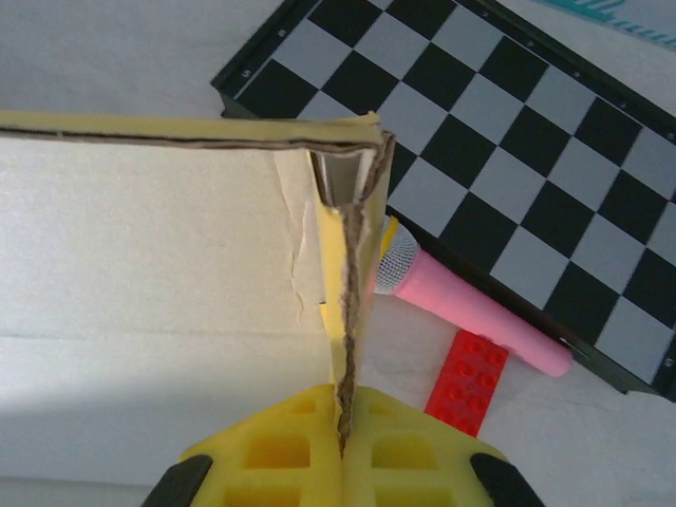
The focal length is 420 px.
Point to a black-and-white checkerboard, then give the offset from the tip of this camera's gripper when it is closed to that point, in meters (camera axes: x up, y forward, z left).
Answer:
(508, 158), offset (0.100, 0.185, -0.116)

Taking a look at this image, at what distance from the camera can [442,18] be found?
0.30 meters

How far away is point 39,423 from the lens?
14.9cm

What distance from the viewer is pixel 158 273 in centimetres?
12.5

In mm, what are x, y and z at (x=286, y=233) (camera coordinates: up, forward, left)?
(6, 117, 13)

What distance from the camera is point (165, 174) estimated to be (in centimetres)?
10.9

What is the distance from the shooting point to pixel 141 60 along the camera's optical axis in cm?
31.3

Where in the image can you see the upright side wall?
(348,306)

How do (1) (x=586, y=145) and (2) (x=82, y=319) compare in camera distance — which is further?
(1) (x=586, y=145)

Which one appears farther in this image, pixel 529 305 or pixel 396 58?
pixel 396 58

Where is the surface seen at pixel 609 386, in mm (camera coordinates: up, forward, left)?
(-93, 293, -197)

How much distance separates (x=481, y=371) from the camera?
26.7 cm

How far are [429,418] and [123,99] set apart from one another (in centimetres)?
32.2

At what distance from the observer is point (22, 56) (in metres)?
0.30

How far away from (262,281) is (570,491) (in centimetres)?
28.0

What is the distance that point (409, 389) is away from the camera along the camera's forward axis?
0.28 metres

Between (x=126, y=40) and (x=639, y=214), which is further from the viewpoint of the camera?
(x=126, y=40)

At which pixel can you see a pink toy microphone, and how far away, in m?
(475,306), 0.265 m

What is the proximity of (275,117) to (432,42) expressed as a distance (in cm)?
12.5

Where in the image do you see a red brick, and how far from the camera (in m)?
[471,380], 0.266 m
